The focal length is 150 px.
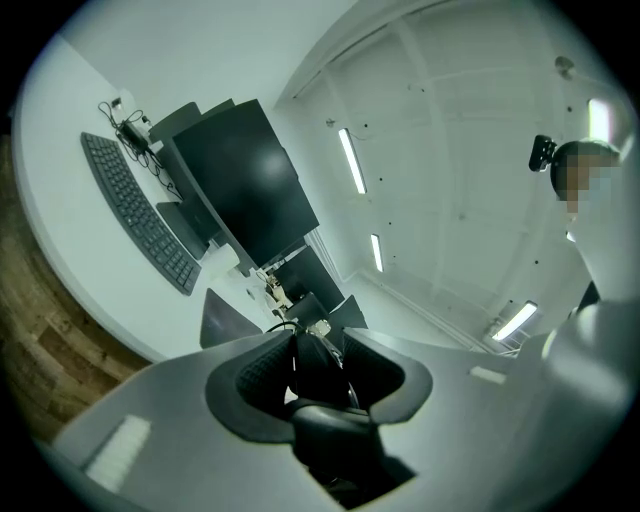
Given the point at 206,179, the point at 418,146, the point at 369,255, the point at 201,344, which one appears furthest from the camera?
the point at 369,255

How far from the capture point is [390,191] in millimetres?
2745

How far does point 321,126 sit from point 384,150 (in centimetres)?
168.2

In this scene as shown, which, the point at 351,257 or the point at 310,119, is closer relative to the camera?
the point at 310,119

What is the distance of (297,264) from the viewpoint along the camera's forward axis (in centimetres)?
113.8

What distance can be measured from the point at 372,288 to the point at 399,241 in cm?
177.7

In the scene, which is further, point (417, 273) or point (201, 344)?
point (417, 273)

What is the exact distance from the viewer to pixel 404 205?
267.3cm

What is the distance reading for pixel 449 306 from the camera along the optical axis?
9.617 ft

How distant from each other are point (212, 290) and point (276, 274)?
0.729 meters

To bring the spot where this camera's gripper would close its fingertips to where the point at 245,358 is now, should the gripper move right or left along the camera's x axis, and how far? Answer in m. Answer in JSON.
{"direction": "left", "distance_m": 0.044}

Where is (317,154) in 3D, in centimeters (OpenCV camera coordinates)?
(-6.4, -240.8, 321.2)

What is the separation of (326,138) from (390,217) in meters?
2.380

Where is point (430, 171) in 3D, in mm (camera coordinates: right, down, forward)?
(1730, -1316, 1878)

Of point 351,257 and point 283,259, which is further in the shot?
point 351,257

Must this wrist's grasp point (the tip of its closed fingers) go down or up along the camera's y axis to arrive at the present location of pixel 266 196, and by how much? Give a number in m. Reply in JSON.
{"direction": "up", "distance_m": 0.252}

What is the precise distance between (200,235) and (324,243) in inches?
138.44

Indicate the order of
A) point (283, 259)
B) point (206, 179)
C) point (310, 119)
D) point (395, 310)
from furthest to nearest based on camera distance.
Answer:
1. point (395, 310)
2. point (310, 119)
3. point (283, 259)
4. point (206, 179)

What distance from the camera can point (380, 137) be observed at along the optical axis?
2158 millimetres

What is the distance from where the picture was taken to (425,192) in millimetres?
2164

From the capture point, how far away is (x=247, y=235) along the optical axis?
0.481 m

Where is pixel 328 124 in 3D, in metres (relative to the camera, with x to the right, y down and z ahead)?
(0.168, -2.639, 2.478)

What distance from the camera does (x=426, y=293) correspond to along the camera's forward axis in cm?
342.3

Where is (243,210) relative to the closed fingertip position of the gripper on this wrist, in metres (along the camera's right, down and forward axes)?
(-0.257, -0.199, 0.340)

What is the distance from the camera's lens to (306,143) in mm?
2988

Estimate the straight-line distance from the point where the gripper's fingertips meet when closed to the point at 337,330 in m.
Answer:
0.890

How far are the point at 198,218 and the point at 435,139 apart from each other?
9.080 ft
